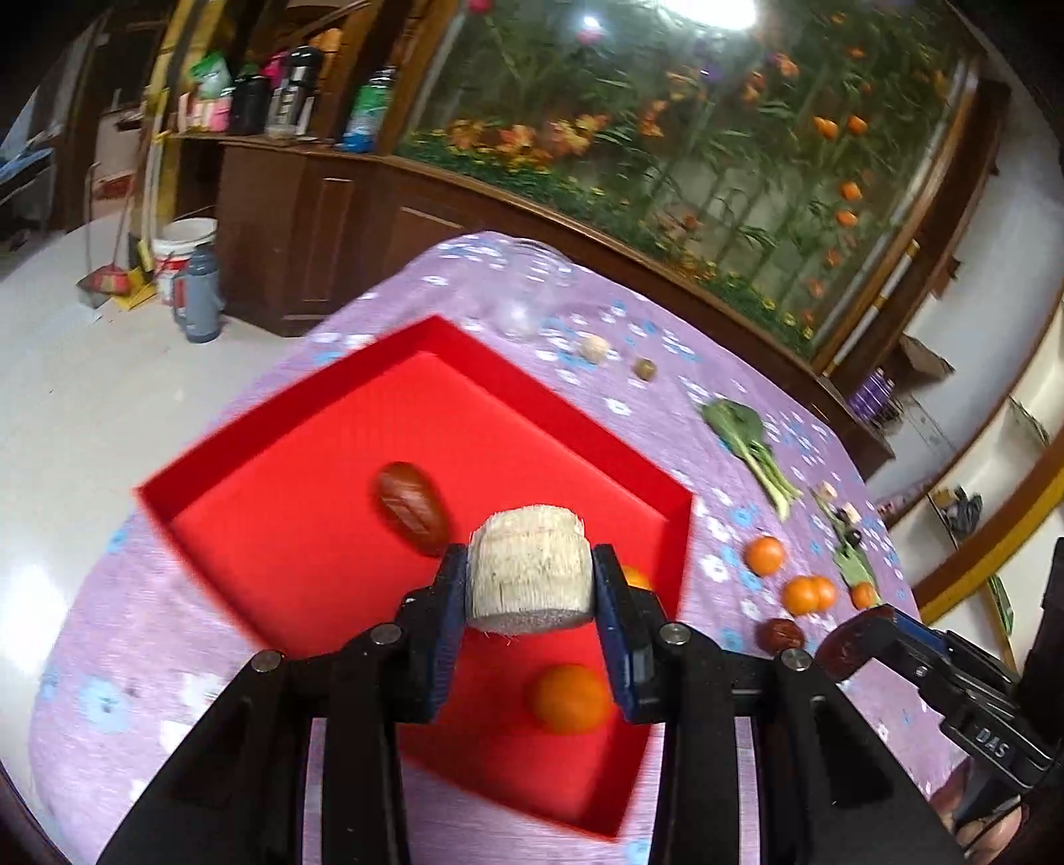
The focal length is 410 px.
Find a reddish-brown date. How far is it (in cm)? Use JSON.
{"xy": [413, 510], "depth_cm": 18.1}
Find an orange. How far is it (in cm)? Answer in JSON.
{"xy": [574, 699], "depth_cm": 14.6}
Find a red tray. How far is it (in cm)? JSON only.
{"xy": [280, 465], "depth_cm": 18.2}
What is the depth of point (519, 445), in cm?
27.9
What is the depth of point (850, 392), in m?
1.346
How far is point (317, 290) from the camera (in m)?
1.304
